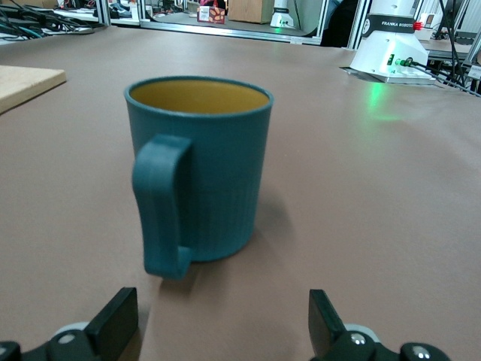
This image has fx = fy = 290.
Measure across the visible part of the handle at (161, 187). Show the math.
Physical span ≈ 6.9 cm
Endpoints: (161, 134), (163, 277)
Span in the image = √((163 - 161)² + (277 - 134)²) = 143 px
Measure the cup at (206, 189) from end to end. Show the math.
Physical span ≈ 11.8 cm
Endpoints: (197, 77), (213, 260)
Span in the image = √((213 - 197)² + (260 - 77)²) = 184 px
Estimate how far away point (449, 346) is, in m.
0.14
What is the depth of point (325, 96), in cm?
56.2
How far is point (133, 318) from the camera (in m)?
0.14
